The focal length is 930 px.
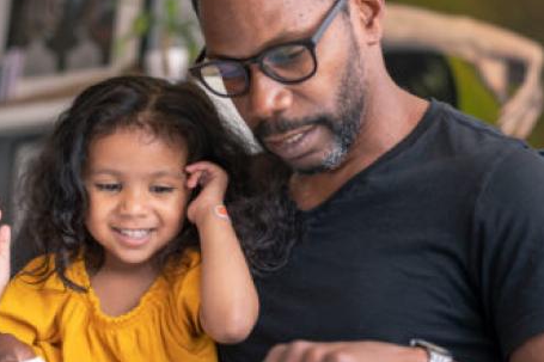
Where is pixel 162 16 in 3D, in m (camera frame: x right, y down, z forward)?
(-0.42, -0.63, 3.56)

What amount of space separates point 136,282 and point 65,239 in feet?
0.44

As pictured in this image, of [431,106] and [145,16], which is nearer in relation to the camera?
[431,106]

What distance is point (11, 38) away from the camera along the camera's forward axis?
4.13 m

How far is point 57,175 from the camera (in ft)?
4.65

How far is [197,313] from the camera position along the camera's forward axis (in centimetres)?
129

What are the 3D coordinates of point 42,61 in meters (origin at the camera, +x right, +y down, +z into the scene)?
(-0.99, -0.51, 3.97)

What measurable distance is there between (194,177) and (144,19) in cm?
213

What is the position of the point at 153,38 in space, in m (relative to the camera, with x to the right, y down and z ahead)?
(-0.46, -0.55, 3.58)

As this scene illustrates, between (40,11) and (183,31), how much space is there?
108 centimetres

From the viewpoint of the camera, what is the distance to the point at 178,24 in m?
3.26

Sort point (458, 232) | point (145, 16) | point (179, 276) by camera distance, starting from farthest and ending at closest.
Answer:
point (145, 16), point (179, 276), point (458, 232)

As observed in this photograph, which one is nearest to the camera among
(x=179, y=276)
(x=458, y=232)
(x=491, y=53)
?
(x=458, y=232)

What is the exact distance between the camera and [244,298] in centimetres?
119

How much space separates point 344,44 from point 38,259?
2.00 ft

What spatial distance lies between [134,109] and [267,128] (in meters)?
0.30

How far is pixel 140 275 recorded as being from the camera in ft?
4.64

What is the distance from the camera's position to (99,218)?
1360 millimetres

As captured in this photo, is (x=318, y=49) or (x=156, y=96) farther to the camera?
(x=156, y=96)

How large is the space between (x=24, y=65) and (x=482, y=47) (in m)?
2.15

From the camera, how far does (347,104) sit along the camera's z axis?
1.20 m

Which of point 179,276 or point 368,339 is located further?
point 179,276

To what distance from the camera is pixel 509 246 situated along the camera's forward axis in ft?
3.35
